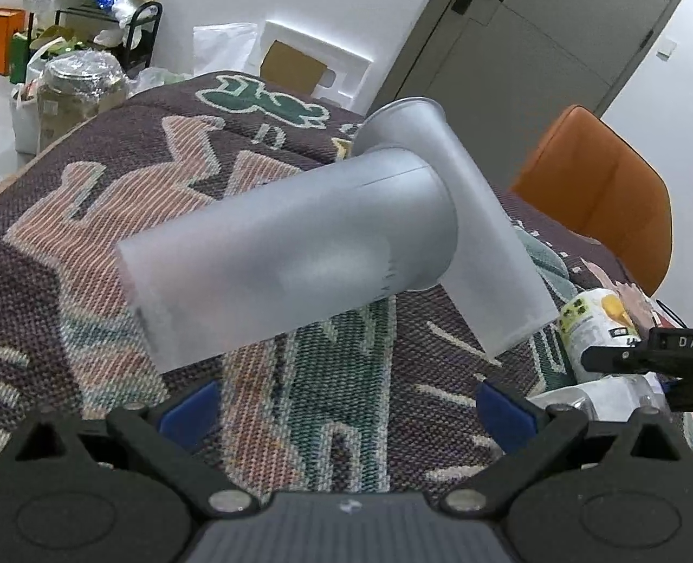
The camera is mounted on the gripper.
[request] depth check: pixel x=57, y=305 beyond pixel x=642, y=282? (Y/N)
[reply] N.
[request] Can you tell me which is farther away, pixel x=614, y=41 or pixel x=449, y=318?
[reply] Pixel x=614, y=41.
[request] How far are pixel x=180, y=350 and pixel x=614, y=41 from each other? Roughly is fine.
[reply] 180 cm.
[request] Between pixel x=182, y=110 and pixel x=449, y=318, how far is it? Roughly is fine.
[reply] 26 cm.
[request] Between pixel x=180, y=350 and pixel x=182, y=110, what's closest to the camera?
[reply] Pixel x=180, y=350.
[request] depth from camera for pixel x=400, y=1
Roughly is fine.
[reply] 120 cm.
